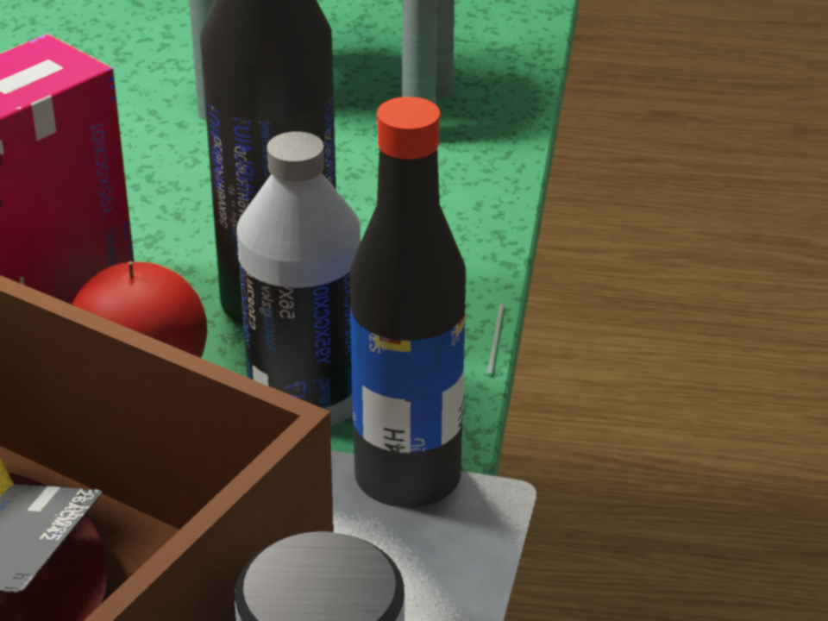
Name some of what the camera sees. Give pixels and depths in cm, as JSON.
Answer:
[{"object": "card", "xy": [36, 528], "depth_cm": 88.1}, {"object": "bottle", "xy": [299, 279], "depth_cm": 96.5}]

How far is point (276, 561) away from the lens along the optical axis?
2.577 feet

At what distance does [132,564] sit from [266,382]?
0.138m

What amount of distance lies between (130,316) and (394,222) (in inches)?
7.87

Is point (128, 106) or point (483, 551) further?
point (128, 106)

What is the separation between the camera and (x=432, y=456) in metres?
0.957

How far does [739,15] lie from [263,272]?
99.05 inches

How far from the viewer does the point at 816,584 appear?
2.140 m

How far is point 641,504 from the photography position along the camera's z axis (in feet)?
7.389

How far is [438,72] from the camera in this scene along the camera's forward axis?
1324mm

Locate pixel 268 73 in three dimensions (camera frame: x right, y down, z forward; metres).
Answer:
(-0.081, -0.133, 0.997)

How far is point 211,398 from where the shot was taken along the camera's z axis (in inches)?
34.69

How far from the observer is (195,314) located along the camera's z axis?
102.8 cm

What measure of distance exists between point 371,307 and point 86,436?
179 millimetres

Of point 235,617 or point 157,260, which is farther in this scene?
point 157,260

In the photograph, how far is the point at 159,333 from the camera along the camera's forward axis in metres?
1.008

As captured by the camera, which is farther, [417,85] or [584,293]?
[584,293]

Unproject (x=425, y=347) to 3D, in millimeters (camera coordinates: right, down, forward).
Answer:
(6, 19, 910)
